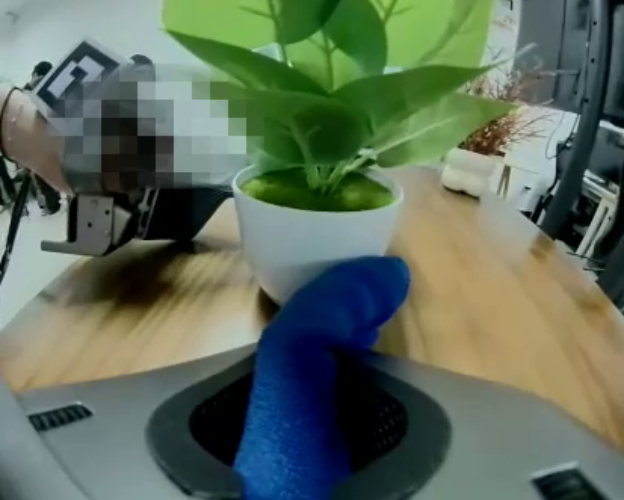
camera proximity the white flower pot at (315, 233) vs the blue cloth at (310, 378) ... The blue cloth.
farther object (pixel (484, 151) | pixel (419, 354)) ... Pixel (484, 151).
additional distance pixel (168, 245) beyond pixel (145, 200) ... 43 mm.
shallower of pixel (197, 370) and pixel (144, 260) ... Pixel (197, 370).
